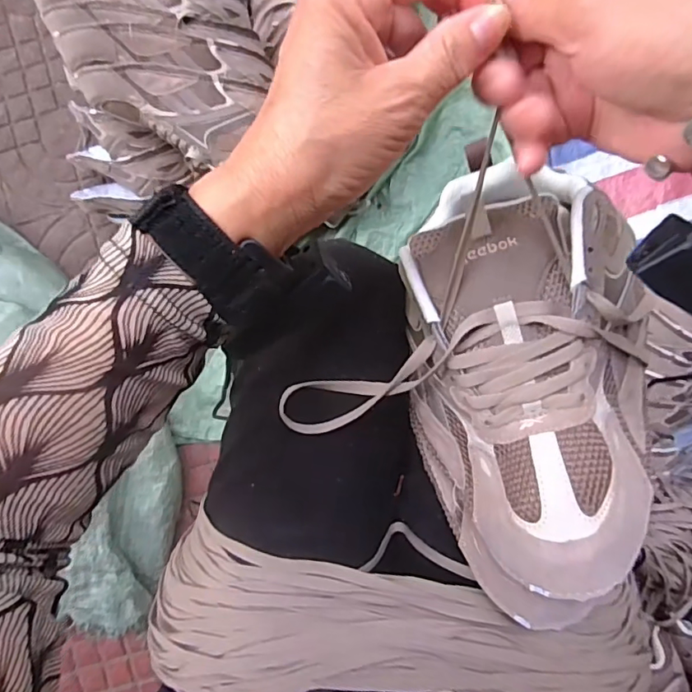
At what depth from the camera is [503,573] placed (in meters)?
0.292

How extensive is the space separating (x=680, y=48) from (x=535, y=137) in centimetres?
5.7

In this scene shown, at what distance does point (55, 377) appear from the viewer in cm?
19.0

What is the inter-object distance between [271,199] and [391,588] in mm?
256

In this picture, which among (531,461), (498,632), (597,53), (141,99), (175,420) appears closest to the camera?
(597,53)

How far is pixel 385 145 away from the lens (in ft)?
0.643

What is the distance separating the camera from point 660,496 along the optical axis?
64.0 centimetres

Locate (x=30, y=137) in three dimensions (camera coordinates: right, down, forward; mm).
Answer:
(-525, -346, 858)

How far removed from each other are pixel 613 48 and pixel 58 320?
8.66 inches

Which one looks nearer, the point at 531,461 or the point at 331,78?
the point at 331,78

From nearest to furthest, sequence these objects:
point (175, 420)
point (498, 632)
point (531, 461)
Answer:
point (531, 461) < point (498, 632) < point (175, 420)

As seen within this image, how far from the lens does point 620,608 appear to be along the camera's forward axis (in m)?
0.344

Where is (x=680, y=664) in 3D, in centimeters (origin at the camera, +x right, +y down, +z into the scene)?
(41.5, 39.4, 61.9)

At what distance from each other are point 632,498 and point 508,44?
0.233 meters

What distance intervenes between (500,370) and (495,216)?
0.085m

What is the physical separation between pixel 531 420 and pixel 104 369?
215 millimetres

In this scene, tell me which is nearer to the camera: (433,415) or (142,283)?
(142,283)

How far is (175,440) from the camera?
794mm

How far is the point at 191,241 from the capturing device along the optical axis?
0.639ft

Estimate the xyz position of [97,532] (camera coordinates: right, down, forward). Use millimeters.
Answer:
(-360, 271, 747)

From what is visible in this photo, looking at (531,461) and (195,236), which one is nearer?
(195,236)

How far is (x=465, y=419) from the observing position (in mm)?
301

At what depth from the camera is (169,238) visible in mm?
195
